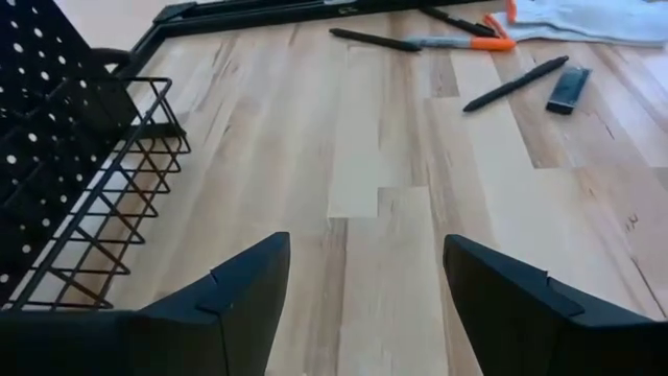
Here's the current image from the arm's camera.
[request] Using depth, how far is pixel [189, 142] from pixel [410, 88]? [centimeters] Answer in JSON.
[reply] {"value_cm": 25.8}
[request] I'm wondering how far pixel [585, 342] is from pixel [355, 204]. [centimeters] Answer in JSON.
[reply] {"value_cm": 24.1}
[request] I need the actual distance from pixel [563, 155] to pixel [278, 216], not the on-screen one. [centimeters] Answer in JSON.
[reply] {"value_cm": 25.5}
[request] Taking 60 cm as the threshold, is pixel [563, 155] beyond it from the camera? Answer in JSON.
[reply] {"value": false}
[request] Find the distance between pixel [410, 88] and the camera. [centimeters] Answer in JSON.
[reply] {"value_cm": 38.2}
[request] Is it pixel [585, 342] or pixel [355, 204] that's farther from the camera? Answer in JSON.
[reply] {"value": "pixel [355, 204]"}
